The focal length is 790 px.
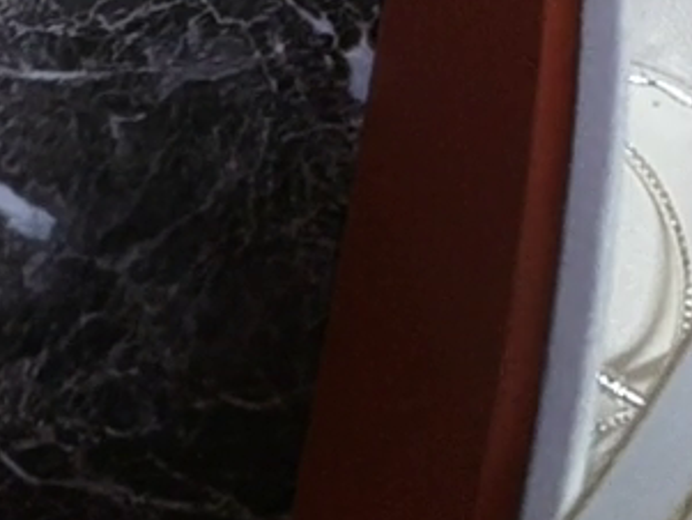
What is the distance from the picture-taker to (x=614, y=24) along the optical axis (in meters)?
0.07

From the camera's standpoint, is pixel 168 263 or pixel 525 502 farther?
pixel 168 263

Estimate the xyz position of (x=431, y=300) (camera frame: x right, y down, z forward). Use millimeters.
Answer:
(9, 4, 87)

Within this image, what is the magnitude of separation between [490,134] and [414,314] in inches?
0.89

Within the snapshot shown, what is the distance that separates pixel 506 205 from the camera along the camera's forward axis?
0.07 m

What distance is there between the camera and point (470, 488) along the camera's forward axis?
0.226ft

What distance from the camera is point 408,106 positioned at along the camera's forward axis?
107 mm

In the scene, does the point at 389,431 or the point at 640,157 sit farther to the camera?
the point at 640,157

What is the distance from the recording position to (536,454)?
0.219 ft

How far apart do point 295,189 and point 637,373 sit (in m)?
0.07

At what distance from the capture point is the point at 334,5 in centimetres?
12.9

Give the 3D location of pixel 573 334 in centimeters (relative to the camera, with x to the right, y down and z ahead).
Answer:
(2.0, 0.6, 6.7)

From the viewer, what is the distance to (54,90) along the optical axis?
0.11 metres

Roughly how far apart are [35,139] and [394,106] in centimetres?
5.4

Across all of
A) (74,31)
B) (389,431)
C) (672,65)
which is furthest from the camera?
(672,65)

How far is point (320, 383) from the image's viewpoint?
118 mm

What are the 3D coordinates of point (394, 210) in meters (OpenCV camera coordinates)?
(0.006, -0.007, 0.104)

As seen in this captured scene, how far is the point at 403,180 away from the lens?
10.3cm

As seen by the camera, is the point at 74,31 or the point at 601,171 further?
the point at 74,31

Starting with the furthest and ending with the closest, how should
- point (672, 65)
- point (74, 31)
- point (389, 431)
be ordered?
1. point (672, 65)
2. point (74, 31)
3. point (389, 431)

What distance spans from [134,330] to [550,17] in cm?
7.3

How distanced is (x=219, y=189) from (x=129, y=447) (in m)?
0.04
